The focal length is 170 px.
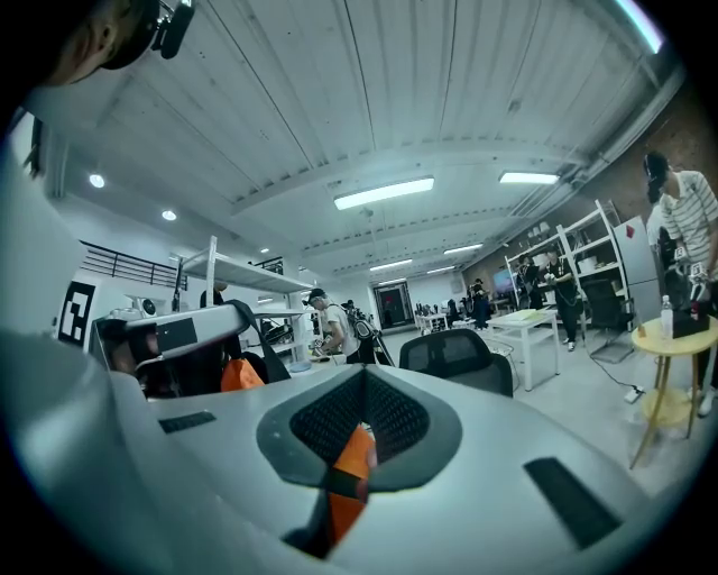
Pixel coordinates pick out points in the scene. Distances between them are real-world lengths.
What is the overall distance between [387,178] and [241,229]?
2.371 metres

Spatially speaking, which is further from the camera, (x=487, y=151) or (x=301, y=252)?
(x=301, y=252)

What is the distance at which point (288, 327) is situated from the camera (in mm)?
2219

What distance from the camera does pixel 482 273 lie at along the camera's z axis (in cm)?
467.3

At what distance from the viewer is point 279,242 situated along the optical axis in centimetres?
316.5

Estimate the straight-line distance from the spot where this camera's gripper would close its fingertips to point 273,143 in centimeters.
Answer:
205.1

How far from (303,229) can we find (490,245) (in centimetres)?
501.2

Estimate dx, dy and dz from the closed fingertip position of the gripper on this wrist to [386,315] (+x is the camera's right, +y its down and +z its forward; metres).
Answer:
(0.799, 1.064, 5.444)

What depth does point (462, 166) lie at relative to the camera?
6.278 ft

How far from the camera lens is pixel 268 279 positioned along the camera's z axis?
2.022m

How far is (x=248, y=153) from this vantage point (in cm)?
129.8

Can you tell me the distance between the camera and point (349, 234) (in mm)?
3521

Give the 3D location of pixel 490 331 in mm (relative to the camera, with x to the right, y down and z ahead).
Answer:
(1821, 716, 2018)

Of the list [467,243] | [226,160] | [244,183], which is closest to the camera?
[226,160]

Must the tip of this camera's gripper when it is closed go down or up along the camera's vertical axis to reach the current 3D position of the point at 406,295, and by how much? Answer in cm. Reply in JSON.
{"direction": "down", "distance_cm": 42.7}

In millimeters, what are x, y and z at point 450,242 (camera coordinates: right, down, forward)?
(2504, -1132, 4455)

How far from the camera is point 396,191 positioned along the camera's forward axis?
6.062 feet

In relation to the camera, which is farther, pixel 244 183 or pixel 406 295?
pixel 406 295

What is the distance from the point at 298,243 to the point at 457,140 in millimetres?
3295

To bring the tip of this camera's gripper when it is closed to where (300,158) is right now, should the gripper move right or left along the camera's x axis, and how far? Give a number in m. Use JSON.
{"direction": "left", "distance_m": 0.684}

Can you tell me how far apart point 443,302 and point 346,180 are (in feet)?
15.542

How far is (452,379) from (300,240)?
3.542 meters

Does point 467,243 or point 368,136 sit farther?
point 467,243

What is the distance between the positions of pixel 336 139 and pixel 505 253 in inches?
202.92

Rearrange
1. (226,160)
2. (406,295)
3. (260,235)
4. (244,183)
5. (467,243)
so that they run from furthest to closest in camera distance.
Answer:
(406,295) > (467,243) > (260,235) > (244,183) > (226,160)

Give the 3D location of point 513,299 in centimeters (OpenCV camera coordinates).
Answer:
(454.1, 53.5, 409.8)

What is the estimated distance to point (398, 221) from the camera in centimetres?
333.1
